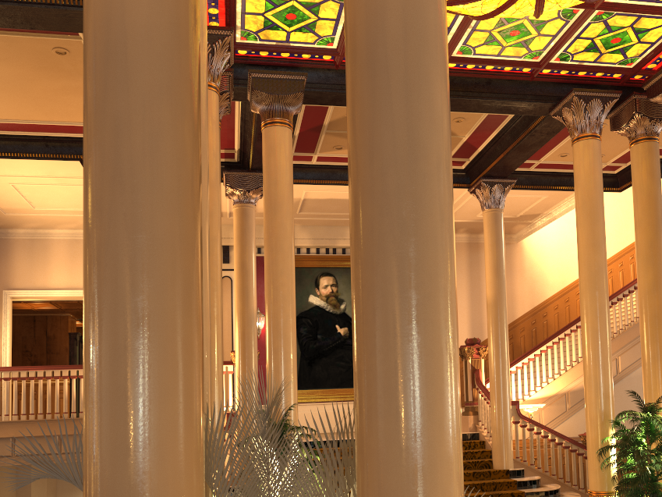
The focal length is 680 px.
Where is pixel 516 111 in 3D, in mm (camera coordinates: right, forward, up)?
(2443, 9292, 1791)

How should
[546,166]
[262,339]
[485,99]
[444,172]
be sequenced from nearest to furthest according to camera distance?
[444,172]
[485,99]
[546,166]
[262,339]

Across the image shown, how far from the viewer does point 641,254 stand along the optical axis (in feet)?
28.3

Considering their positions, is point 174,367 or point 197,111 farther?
point 197,111

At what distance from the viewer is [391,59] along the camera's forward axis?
7.43 feet

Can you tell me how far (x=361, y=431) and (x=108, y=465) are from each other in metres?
0.75

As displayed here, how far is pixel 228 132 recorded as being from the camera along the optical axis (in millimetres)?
10543

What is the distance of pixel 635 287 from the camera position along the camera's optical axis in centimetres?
1332

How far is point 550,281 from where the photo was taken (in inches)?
679

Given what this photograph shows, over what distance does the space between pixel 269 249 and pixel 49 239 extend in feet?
31.6

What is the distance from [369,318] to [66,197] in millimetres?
12639

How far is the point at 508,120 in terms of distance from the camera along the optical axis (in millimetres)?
10261

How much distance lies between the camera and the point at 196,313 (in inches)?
81.9

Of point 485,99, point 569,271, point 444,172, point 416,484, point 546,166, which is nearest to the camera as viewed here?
point 416,484

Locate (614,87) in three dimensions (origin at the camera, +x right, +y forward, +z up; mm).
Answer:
(3697, 9193, 2084)

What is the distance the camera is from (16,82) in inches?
354

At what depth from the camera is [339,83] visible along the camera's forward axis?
867 cm

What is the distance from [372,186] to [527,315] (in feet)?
51.2

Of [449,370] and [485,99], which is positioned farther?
[485,99]

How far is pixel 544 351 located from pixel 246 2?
336 inches

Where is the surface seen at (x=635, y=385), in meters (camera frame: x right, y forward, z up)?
(6.08, 12.92, -2.67)

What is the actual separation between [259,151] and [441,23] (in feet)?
27.1

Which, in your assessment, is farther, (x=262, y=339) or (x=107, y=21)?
(x=262, y=339)
